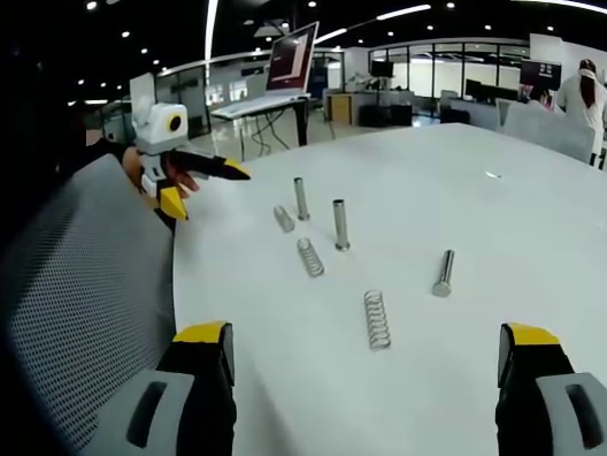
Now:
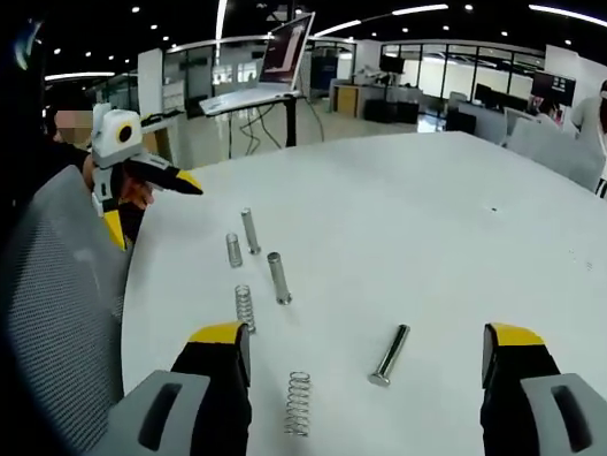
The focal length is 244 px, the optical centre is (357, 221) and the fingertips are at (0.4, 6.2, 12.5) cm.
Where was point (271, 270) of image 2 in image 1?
[335, 214]
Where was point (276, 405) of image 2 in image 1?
[348, 330]
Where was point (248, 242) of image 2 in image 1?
[299, 209]
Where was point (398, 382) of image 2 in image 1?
[455, 294]
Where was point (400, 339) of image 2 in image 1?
[449, 259]
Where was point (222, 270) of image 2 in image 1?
[275, 236]
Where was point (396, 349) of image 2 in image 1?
[448, 265]
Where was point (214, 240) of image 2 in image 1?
[259, 217]
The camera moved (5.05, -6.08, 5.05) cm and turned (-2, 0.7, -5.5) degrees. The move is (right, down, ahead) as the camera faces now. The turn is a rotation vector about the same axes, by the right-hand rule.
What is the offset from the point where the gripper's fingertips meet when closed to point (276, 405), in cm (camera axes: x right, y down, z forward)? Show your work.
Match in image 1: (348, 330)
Lens distortion: too large to triangulate
Depth by eye ≈ 13.5 cm
Right of the camera ≈ -6.0 cm
Down from the camera ≈ 13.7 cm
Offset = (right, down, depth) - fingertips = (-6.0, 13.7, 13.5) - (0.4, 6.2, 12.5) = (-6.4, 7.5, 1.0) cm
Would closing now pinch that exact spot? no
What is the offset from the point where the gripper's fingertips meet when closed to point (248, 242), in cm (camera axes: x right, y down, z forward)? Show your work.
Match in image 1: (299, 209)
Lens distortion: too large to triangulate
Depth by eye ≈ 27.0 cm
Right of the camera ≈ -12.9 cm
Down from the camera ≈ 2.5 cm
Offset = (right, down, depth) - fingertips = (-12.9, 2.5, 27.0) - (0.4, 6.2, 12.5) = (-13.3, -3.7, 14.5) cm
Would closing now pinch that exact spot? no
